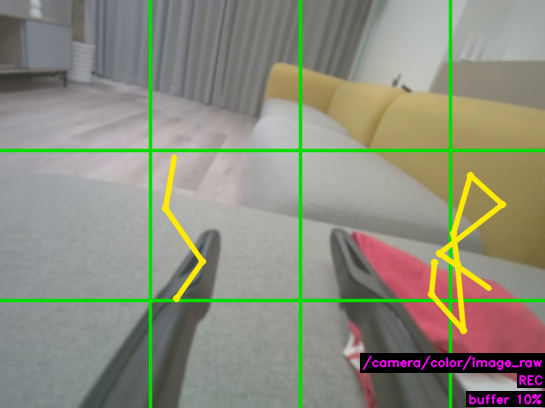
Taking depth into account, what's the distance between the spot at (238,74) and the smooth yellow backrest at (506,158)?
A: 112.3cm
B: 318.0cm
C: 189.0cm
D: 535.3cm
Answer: B
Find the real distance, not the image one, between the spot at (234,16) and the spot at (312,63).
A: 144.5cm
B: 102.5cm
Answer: B
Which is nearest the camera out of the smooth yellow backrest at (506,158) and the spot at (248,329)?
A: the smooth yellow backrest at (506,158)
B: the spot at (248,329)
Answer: B
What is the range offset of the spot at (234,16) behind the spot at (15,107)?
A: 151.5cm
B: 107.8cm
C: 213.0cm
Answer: A
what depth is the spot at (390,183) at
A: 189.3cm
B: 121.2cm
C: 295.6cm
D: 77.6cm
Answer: D
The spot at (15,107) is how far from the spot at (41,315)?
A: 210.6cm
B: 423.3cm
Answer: A
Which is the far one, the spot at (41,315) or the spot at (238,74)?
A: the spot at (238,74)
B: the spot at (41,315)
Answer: A
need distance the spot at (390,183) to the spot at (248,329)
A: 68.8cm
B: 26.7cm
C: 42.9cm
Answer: A
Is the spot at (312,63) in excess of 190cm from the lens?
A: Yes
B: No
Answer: A
